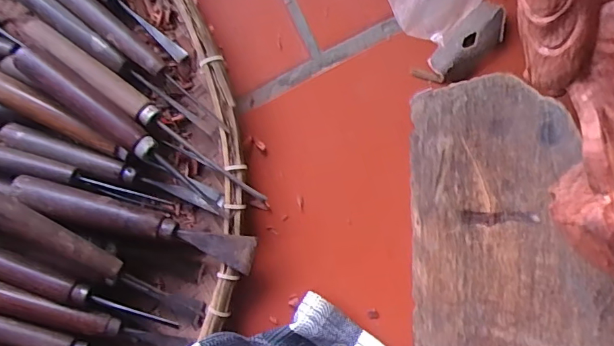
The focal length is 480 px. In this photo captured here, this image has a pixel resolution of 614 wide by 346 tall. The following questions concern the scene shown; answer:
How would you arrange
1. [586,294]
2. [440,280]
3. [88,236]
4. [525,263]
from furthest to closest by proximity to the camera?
[88,236]
[440,280]
[525,263]
[586,294]

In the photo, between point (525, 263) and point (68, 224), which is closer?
point (525, 263)

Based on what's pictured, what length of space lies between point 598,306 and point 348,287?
17.4 cm

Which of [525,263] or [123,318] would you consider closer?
[525,263]

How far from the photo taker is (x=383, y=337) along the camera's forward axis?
0.34m

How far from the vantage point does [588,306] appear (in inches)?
8.37

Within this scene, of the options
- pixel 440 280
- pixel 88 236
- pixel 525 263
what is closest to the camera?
pixel 525 263

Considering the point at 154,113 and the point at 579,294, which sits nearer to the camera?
the point at 579,294

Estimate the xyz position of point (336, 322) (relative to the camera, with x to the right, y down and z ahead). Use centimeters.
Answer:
(2.0, 10.4, 33.5)

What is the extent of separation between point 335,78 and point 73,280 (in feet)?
0.75

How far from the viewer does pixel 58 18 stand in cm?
34.0

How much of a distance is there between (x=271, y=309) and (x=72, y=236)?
146mm

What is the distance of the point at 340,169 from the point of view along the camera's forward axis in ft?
1.13

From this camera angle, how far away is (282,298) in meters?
0.35

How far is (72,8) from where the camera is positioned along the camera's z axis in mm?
340

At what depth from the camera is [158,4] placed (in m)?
0.34

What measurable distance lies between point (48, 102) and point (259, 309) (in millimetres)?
208

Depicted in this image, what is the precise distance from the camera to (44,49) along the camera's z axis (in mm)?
332

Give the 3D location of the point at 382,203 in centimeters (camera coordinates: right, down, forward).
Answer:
(5.4, 2.2, 34.4)

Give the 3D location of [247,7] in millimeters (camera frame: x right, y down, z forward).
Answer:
(-42, -118, 343)

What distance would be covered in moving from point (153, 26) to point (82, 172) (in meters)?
0.11

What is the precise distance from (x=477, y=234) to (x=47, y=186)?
10.90 inches

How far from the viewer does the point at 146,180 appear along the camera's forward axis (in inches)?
13.61
